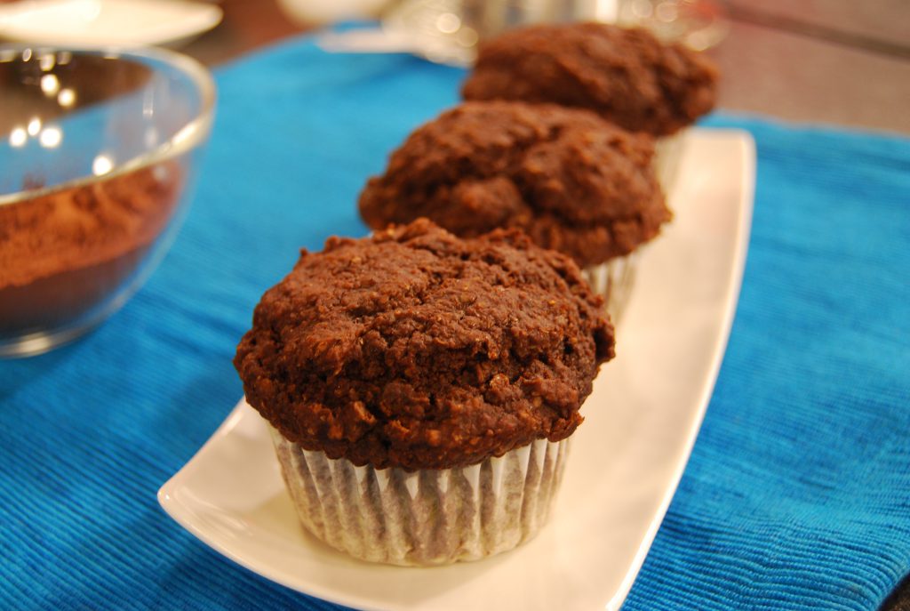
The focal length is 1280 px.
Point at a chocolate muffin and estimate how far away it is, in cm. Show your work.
Location: (425, 389)
Opposite edges: (283, 465), (594, 296)
Size in the image = √((594 − 283)² + (465 − 296)²) = 354 px
Physical size ≈ 7.4 cm
Depth = focal length × physical size ÷ size in the image = 1280 × 7.4 ÷ 354 = 26.8 cm
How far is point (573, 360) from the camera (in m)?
0.270
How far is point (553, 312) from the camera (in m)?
0.273
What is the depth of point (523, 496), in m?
0.272
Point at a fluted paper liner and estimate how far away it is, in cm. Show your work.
Location: (424, 502)
Opposite edges: (296, 502), (550, 502)
Size in the image = 550 − 296 = 254 px
Physical size ≈ 5.4 cm
Depth = focal length × physical size ÷ size in the image = 1280 × 5.4 ÷ 254 = 27.2 cm
